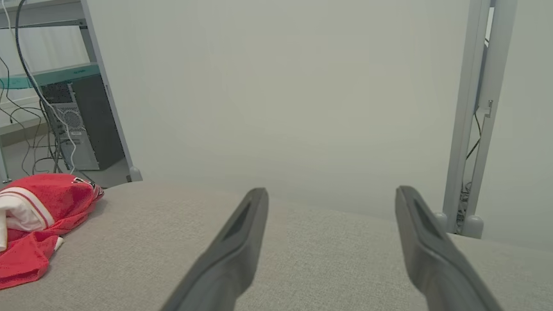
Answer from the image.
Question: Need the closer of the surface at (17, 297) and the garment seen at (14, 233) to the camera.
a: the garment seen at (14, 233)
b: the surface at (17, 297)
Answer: b: the surface at (17, 297)

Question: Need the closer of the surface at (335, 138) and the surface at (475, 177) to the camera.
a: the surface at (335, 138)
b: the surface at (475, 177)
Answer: b: the surface at (475, 177)

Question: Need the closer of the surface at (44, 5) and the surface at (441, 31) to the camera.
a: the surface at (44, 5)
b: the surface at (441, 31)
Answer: b: the surface at (441, 31)

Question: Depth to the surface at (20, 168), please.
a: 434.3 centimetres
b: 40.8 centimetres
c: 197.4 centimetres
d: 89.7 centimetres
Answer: c: 197.4 centimetres

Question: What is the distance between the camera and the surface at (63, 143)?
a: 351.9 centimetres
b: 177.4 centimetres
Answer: b: 177.4 centimetres

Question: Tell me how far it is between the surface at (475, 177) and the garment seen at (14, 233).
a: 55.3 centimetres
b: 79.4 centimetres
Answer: b: 79.4 centimetres

